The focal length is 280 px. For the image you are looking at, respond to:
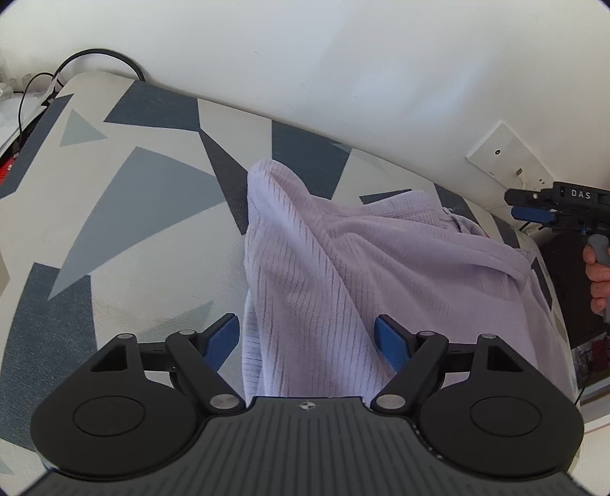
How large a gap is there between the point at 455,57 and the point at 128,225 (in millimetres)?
389

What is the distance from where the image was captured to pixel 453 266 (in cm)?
21.4

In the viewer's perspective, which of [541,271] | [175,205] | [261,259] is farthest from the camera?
[541,271]

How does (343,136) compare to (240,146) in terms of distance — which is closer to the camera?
(240,146)

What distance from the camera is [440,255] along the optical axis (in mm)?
210

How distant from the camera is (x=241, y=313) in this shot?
18.7cm

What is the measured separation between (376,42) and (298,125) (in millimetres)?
146

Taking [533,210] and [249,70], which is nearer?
[533,210]

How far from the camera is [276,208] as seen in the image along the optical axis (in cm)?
17.1

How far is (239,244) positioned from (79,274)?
0.412 feet

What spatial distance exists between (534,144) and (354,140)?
1.086 feet

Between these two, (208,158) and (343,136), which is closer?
(208,158)

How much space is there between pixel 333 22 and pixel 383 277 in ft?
0.87

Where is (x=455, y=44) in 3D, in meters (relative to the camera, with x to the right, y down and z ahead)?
(0.177, -0.246, 0.238)

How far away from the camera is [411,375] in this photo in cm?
7.1

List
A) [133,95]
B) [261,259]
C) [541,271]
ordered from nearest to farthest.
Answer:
[261,259] < [133,95] < [541,271]

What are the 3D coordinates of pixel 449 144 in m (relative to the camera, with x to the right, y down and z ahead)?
(0.213, -0.159, 0.368)

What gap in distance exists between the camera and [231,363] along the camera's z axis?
0.16 meters

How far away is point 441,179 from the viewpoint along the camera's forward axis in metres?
0.42

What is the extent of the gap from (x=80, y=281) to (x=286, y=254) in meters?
0.14

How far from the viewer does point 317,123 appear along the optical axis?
34.0cm

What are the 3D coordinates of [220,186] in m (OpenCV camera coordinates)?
(-0.075, -0.057, 0.236)

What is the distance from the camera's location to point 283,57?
0.26 m
